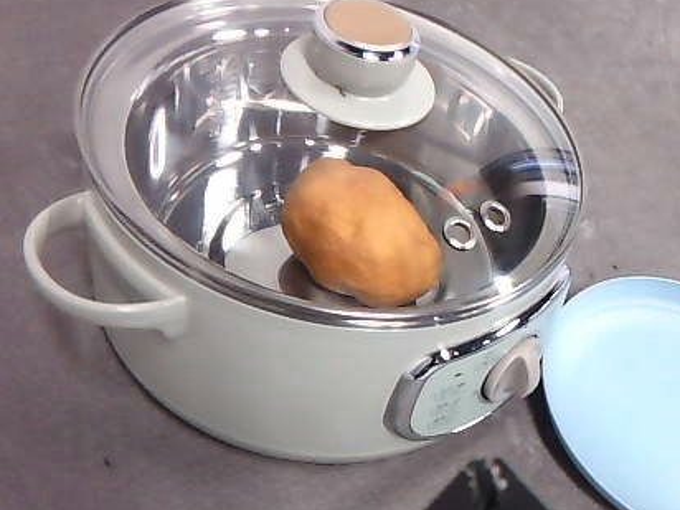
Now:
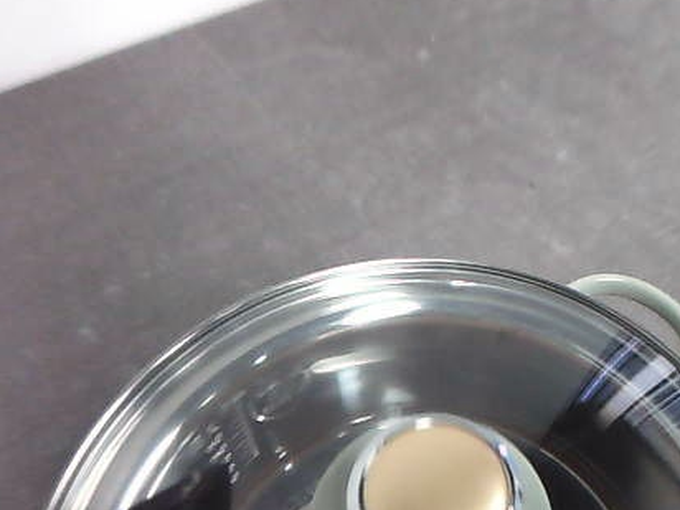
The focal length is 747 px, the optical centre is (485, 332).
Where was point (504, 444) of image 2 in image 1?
[414, 35]
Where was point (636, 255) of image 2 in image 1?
hidden
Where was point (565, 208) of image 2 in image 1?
hidden
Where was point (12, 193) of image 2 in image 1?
out of view
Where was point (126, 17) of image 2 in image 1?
out of view
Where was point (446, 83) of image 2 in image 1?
out of view
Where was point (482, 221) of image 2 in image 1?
hidden
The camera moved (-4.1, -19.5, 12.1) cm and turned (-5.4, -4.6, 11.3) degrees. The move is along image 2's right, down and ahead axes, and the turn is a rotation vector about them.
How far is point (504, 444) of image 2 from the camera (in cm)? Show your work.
Match in image 1: (414, 35)
Lens distortion: small
With the camera's turn undone = (414, 35) rotated by (5.4, 4.6, -11.3) degrees = (406, -32)
Disparity in y = -32 - 444 = -476 px
Pixels from centre = -32 - 332 = -364 px
Depth = (focal length * move down - pixels from centre * move ahead) / disparity = (747 * (-19.5) - (-364) * 12.1) / (-476) = (-14566.5 - (-4404.4)) / (-476) = -10162.1 / (-476) = 21.3 cm
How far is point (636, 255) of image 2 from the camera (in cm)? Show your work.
Match in image 1: hidden, so can't triangulate
Estimated depth: about 51.1 cm
